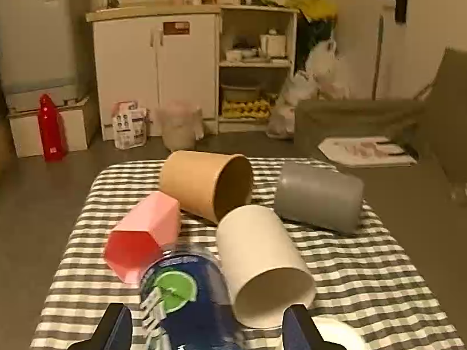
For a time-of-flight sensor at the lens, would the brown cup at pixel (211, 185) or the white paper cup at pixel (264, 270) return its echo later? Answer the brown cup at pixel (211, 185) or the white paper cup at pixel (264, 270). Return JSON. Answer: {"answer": "the brown cup"}
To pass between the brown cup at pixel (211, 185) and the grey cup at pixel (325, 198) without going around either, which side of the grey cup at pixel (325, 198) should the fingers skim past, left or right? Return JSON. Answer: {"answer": "left"}
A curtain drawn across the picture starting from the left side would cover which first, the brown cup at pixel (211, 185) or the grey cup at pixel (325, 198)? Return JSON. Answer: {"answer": "the brown cup"}
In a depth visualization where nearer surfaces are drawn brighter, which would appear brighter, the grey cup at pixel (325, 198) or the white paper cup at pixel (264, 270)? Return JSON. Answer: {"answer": "the white paper cup"}
